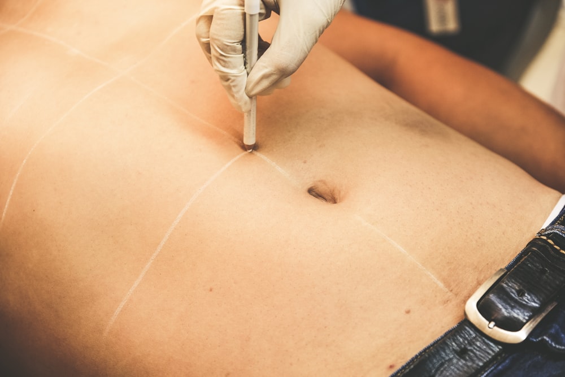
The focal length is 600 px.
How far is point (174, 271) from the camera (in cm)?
42.1
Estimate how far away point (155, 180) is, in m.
0.444
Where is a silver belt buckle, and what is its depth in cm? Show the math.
Location: (491, 325)
Edges: (467, 300), (530, 332)
Span in pixels = √((530 − 467)² + (332 − 300)²) = 71 px
Physical span ≈ 4.6 cm
Depth = focal length × physical span ÷ span in pixels = 600 × 4.6 ÷ 71 = 38.9 cm
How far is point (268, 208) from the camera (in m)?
0.438
